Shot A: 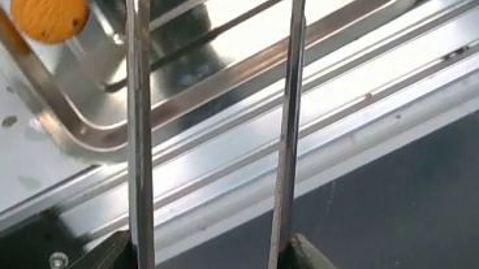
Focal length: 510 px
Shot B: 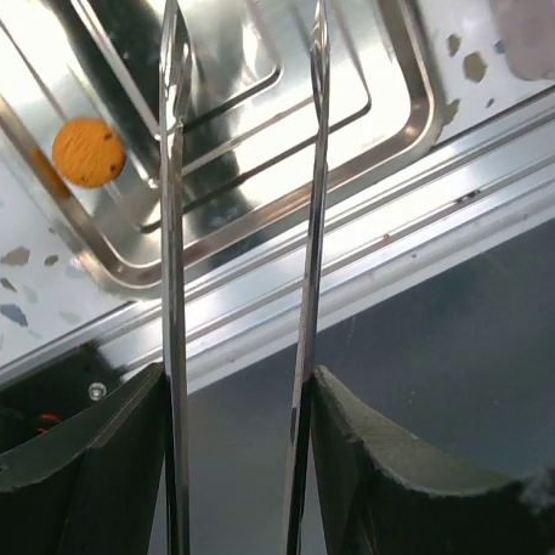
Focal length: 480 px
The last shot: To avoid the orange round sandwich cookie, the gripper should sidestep right.
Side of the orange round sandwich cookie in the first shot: left.
